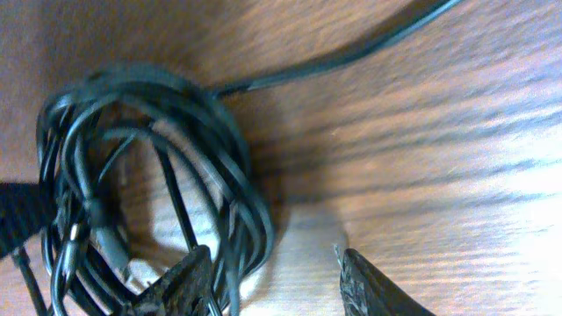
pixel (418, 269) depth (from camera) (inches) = 4
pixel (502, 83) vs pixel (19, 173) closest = pixel (502, 83)
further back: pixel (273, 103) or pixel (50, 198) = pixel (50, 198)
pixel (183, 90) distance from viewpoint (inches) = 4
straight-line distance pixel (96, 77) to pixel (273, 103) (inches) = 3
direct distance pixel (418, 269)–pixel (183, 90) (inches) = 4
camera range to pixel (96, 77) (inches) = 4
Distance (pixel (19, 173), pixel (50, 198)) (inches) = 2
